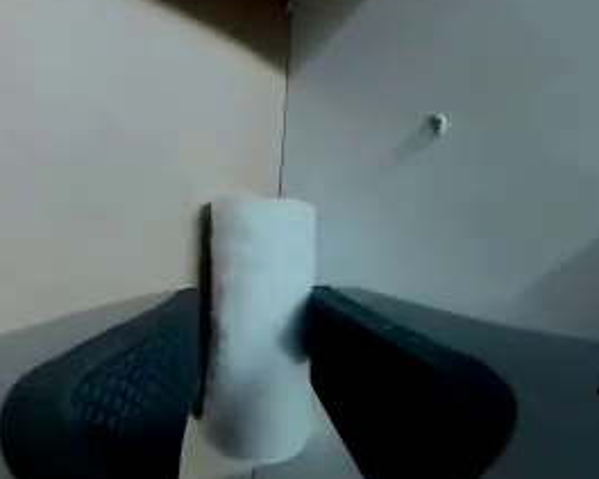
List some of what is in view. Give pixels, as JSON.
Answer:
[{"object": "white roll", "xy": [262, 241]}]

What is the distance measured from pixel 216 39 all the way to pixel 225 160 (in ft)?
0.176

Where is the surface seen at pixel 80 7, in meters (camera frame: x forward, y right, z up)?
(0.085, -0.076, 0.076)

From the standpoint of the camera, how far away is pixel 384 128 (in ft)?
0.399

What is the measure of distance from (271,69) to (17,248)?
0.128 meters

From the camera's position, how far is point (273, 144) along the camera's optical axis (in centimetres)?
15.0

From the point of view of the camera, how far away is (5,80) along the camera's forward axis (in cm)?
7.3

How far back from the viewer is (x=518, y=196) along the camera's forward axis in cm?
9.3

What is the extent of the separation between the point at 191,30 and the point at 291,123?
0.062 metres

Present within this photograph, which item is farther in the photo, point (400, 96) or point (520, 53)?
point (400, 96)

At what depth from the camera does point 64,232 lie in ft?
0.307

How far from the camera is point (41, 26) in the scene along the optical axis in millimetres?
77

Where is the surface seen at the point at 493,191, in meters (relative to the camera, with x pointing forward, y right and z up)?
(0.098, 0.058, 0.011)

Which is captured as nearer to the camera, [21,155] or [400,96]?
[21,155]

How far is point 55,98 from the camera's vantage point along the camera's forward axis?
8.5 centimetres

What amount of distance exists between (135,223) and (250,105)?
0.071 metres

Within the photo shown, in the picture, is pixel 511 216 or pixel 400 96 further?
pixel 400 96

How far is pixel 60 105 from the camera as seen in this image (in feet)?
0.285
